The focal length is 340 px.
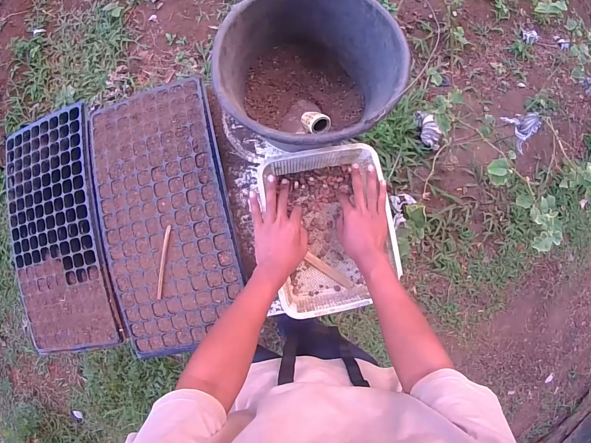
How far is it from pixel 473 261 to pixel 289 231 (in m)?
1.15

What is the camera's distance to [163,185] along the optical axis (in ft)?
2.05

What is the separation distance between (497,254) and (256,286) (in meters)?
1.31

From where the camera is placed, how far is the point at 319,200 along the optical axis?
2.190 ft

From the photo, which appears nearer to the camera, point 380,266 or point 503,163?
point 380,266

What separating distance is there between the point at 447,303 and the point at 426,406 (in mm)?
1178

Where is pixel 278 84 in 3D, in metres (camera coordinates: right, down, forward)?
(-0.038, -0.272, 0.645)

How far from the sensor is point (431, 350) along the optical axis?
0.38 metres

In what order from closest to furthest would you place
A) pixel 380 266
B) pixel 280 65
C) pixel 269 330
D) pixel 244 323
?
pixel 244 323 → pixel 380 266 → pixel 280 65 → pixel 269 330

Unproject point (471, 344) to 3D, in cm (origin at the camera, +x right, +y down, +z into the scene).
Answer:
(81.7, 59.8, 138.9)

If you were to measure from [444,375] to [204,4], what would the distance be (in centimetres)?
165.5

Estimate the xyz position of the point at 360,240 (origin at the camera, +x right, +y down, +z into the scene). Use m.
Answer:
(0.108, 0.032, 0.560)

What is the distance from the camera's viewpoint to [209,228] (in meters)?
0.62

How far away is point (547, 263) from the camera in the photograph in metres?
1.38

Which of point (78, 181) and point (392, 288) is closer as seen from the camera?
point (392, 288)

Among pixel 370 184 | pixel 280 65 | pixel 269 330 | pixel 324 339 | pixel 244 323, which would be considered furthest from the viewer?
pixel 269 330

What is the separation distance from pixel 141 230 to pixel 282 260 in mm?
296

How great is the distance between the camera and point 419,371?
1.232ft

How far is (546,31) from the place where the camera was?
4.753ft

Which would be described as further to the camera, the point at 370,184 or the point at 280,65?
the point at 280,65

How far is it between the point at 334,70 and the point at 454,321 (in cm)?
120.8

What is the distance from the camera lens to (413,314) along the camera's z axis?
424 mm

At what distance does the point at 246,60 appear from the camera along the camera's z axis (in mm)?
585
